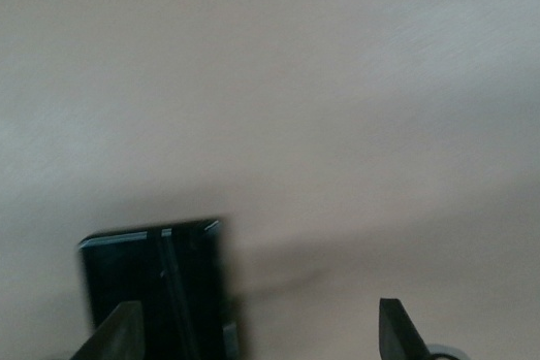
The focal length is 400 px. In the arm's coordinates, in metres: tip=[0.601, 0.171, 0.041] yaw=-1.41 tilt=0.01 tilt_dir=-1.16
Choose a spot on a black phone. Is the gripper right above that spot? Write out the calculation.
Black phone: at (166, 266)
Spot straight below the gripper: (267, 267)
Gap right in the picture ≈ -0.050 m
Gap up in the picture ≈ 0.005 m
Picture right, in the arm's axes = (cos(yaw), sin(yaw)) = (cos(-1.41), sin(-1.41)) = (0.160, -0.987)
Picture up, in the arm's axes = (-sin(yaw), cos(yaw)) = (0.987, 0.160)
Move = gap right × picture right + gap up × picture up = -0.050 × (0.160, -0.987) + 0.005 × (0.987, 0.160) = (-0.003, 0.050) m
Goal = tip + move = (0.601, 0.171) + (-0.003, 0.050) = (0.598, 0.221) m
Distance to move = √((-0.003)² + 0.050²) = 0.050 m
Lined up (within 0.02 m)? 0.050 ≥ 0.02, so no
